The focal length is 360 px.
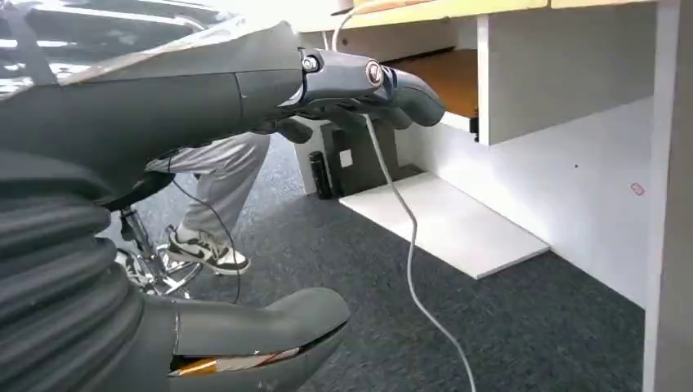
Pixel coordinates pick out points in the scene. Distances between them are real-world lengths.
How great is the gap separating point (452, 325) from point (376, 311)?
0.200 m

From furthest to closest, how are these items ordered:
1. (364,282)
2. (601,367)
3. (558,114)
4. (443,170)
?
(443,170) → (364,282) → (601,367) → (558,114)

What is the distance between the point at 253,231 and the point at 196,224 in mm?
352

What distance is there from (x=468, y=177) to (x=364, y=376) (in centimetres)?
87.4

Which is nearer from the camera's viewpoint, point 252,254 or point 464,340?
point 464,340

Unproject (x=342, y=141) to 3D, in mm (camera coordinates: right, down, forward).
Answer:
(-12, -253, 1608)

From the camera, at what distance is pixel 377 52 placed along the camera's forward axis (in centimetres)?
77.8

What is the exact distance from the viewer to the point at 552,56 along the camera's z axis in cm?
31.5

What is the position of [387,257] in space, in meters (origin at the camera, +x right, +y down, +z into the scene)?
(0.138, 0.197, 1.166)

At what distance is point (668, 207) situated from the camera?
13.36 inches

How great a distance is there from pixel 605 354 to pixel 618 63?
2.202 feet

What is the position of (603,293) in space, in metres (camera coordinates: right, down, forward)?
(0.654, 0.243, 0.891)

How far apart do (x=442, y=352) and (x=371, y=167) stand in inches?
40.37

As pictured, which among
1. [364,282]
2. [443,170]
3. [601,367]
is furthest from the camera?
[443,170]

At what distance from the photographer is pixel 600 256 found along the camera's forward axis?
910 mm

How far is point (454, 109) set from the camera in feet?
1.256

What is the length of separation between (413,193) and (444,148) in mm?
231

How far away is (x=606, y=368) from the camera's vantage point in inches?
28.16

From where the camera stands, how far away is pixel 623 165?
0.786 metres

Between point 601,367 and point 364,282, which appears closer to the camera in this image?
point 601,367

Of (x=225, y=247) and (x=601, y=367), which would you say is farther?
(x=225, y=247)

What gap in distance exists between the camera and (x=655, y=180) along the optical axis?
32.9cm

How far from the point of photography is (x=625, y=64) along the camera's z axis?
1.149ft
